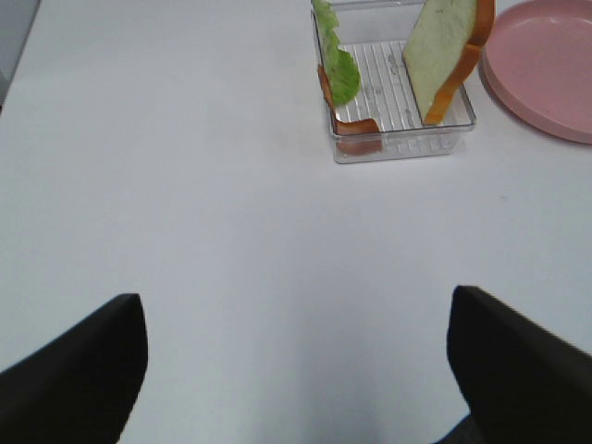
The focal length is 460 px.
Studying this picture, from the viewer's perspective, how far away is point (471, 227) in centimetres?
41.8

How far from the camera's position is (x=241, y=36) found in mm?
553

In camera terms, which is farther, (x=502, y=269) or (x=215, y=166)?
(x=215, y=166)

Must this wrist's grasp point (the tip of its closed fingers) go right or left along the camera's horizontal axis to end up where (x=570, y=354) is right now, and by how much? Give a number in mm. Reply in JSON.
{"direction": "right", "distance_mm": 50}

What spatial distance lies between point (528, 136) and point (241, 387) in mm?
368

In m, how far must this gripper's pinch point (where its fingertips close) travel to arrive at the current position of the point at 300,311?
0.264

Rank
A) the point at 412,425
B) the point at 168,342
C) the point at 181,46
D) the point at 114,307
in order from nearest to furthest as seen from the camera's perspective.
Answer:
the point at 114,307, the point at 412,425, the point at 168,342, the point at 181,46

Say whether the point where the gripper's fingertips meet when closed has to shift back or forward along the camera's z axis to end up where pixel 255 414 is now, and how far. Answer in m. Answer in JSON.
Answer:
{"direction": "forward", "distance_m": 0.219}

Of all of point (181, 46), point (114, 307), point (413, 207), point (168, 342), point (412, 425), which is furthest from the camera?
point (181, 46)

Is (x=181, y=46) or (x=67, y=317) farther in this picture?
(x=181, y=46)

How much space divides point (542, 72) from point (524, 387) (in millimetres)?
511

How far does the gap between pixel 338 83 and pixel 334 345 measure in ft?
0.888

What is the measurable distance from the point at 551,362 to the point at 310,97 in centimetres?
44.5

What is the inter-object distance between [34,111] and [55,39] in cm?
11.5

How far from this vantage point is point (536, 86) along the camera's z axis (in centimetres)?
49.7

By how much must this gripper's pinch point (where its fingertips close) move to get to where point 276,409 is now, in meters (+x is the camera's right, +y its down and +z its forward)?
(-0.013, 0.123, 0.221)

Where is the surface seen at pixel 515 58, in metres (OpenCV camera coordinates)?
(0.249, -0.161, 0.518)

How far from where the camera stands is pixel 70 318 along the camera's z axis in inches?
14.84

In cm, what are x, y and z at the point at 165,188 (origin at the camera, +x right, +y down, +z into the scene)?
(-12.5, -1.3, 44.1)

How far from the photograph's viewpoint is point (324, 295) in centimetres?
38.5

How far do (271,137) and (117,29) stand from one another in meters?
0.255

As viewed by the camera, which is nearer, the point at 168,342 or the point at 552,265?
the point at 168,342

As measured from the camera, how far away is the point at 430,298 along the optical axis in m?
0.384

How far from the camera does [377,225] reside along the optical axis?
41.9cm

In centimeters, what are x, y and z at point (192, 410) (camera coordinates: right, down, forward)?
(-7.5, 15.5, 34.2)

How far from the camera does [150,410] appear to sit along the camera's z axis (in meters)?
0.342

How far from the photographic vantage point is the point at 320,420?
1.109ft
